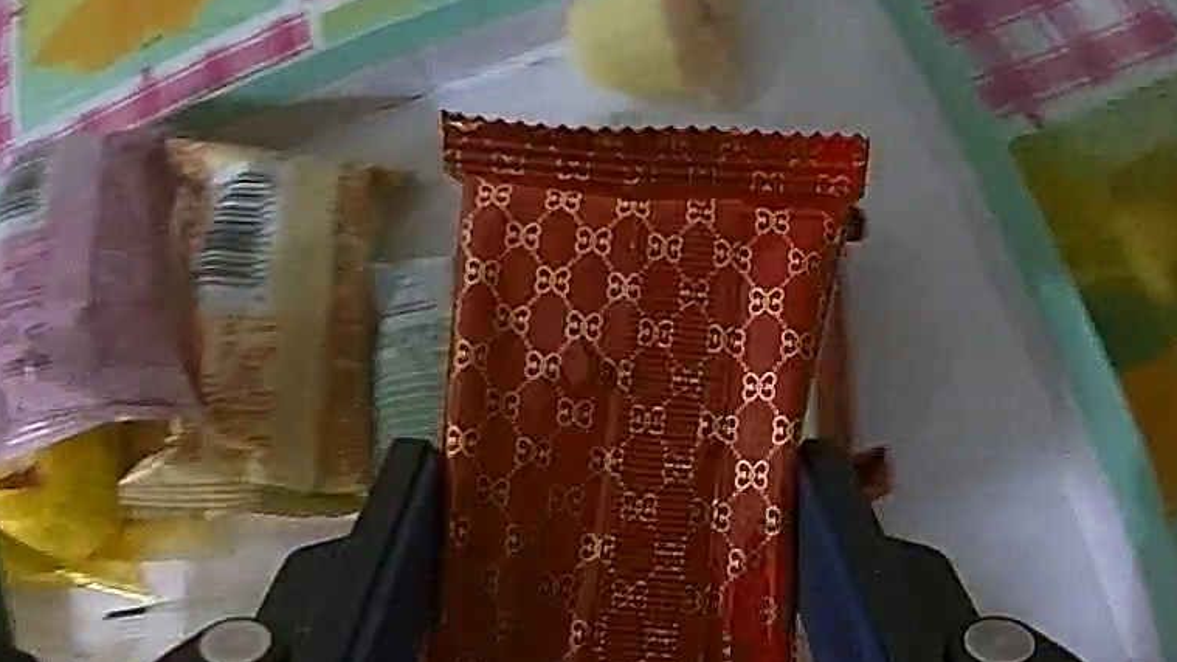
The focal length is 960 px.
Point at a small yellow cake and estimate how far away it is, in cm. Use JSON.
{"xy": [666, 36], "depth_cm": 22.5}
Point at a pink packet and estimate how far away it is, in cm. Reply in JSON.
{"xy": [61, 315], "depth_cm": 18.3}
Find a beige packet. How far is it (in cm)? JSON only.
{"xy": [278, 331], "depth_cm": 20.8}
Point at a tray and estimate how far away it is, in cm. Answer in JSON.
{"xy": [991, 362], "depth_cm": 21.2}
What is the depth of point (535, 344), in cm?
12.1
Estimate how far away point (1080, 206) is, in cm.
22.8
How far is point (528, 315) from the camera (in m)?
0.123
